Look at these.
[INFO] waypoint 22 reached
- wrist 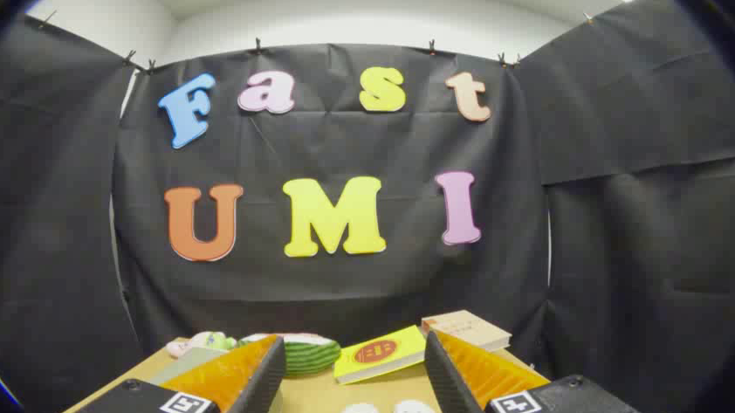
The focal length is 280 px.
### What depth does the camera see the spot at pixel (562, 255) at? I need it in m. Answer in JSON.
{"result_m": 1.017}

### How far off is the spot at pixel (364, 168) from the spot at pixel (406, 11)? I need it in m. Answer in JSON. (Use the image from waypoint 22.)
{"result_m": 1.206}

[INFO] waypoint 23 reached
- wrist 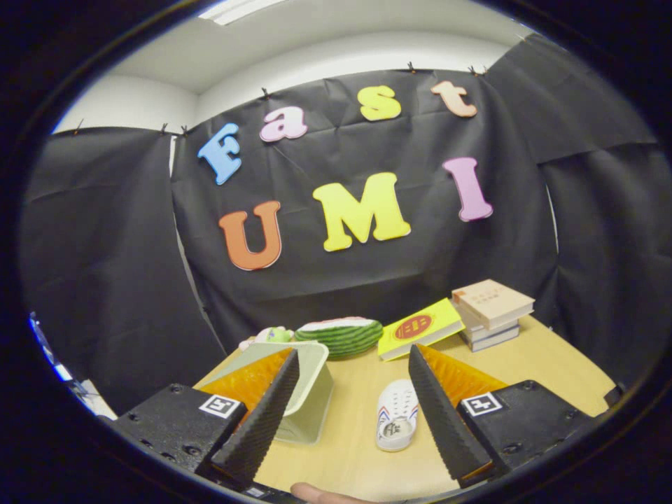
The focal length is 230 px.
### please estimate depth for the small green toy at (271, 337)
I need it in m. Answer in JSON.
{"result_m": 0.713}

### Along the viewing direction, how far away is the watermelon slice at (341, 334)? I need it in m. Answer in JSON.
{"result_m": 0.651}

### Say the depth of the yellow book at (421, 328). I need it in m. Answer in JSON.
{"result_m": 0.614}

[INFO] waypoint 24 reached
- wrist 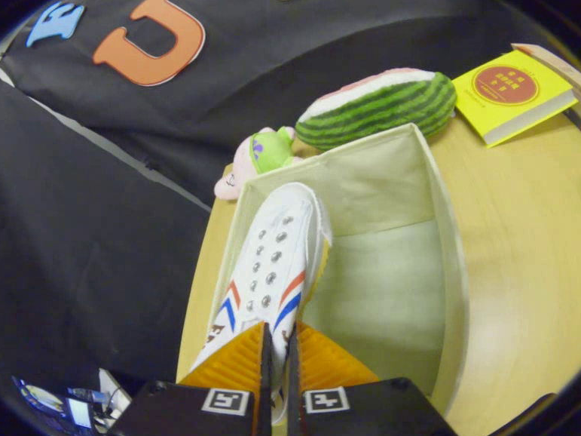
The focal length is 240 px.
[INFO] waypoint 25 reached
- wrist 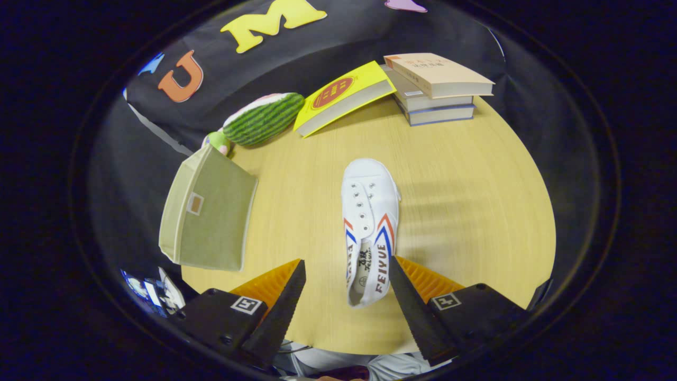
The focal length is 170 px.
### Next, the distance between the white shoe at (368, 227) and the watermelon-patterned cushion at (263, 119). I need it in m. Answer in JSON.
{"result_m": 0.425}

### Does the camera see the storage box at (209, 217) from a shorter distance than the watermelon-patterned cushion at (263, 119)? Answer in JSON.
{"result": true}

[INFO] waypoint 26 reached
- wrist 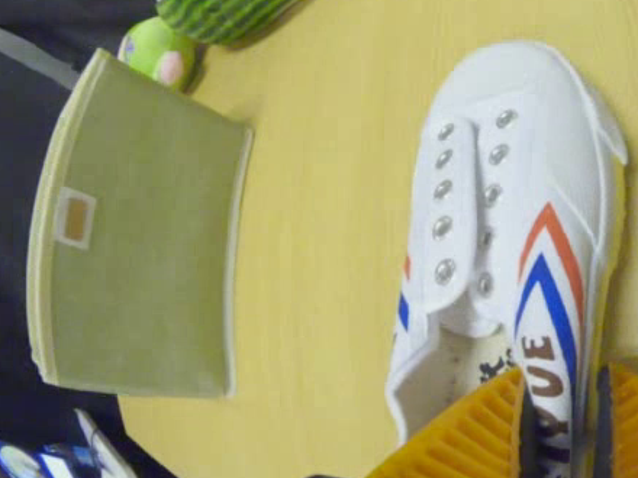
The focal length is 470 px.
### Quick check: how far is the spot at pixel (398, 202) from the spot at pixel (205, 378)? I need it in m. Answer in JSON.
{"result_m": 0.253}

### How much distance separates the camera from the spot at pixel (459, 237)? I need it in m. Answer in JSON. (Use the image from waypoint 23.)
{"result_m": 0.841}

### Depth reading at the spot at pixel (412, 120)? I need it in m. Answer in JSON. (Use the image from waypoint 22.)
{"result_m": 1.114}

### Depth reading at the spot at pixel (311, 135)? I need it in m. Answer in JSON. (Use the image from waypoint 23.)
{"result_m": 0.927}

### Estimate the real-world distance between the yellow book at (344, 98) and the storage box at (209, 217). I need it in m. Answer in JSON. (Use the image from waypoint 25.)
{"result_m": 0.399}

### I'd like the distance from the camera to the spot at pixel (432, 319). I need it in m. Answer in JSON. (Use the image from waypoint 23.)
{"result_m": 0.627}

